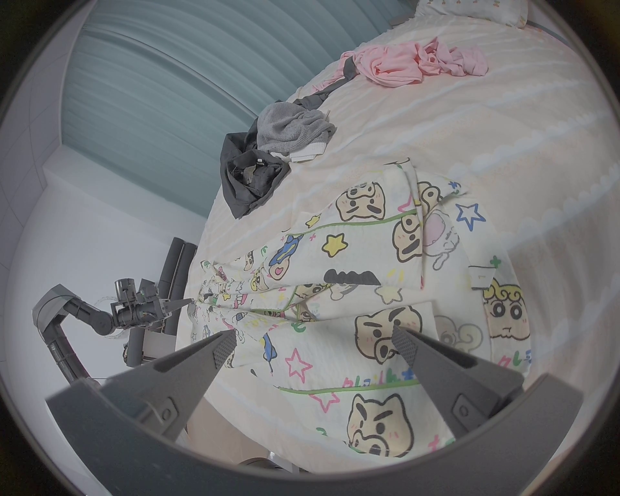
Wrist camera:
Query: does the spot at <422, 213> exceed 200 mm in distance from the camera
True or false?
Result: False.
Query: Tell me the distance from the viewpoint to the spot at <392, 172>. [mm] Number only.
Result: 130
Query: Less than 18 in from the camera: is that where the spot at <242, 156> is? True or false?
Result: True.
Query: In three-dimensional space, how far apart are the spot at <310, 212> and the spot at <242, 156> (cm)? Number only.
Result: 24.8
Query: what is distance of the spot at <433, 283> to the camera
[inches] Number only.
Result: 4.1
